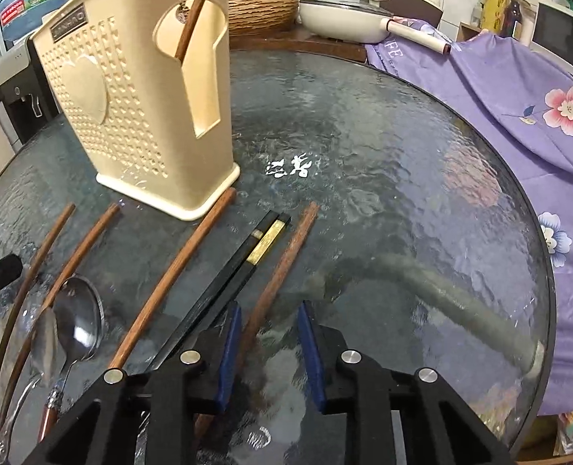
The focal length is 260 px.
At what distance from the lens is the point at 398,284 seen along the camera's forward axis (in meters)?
0.146

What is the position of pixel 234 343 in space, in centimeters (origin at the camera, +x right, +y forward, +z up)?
(-2.0, 9.3, -4.3)

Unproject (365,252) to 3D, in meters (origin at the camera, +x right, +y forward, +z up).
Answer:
(0.050, 0.159, -0.012)

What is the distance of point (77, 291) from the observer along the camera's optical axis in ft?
0.352

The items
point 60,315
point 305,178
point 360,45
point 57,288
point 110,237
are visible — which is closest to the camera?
point 60,315

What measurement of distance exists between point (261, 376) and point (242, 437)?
0.110ft

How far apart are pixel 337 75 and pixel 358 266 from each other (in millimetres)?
357

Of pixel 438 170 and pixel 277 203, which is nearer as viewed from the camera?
pixel 277 203

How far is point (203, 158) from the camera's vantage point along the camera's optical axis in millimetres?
150

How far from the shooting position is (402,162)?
22.2 centimetres

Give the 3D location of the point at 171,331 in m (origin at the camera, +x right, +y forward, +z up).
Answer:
(-0.061, 0.122, -0.053)

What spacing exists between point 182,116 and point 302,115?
0.589 feet

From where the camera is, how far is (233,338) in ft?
0.303

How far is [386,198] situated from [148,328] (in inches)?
7.29

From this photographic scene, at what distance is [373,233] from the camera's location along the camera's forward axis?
168 mm

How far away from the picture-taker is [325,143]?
0.759 ft

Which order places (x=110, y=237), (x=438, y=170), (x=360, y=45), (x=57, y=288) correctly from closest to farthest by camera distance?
1. (x=57, y=288)
2. (x=110, y=237)
3. (x=438, y=170)
4. (x=360, y=45)

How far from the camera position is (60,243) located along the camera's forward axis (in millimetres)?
151

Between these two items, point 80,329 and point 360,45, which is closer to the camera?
point 80,329

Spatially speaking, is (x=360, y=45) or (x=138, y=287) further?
(x=360, y=45)

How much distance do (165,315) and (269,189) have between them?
114 millimetres

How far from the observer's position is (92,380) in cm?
9.6

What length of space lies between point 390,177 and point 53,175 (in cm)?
36.2
